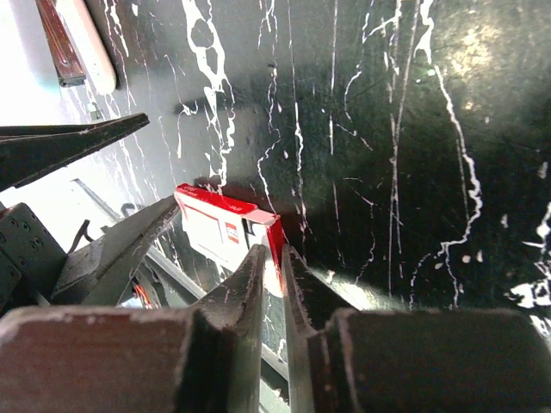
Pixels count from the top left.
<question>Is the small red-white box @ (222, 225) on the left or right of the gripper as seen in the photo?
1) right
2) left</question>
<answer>2</answer>
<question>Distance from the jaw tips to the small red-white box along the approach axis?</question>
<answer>2.1 cm</answer>
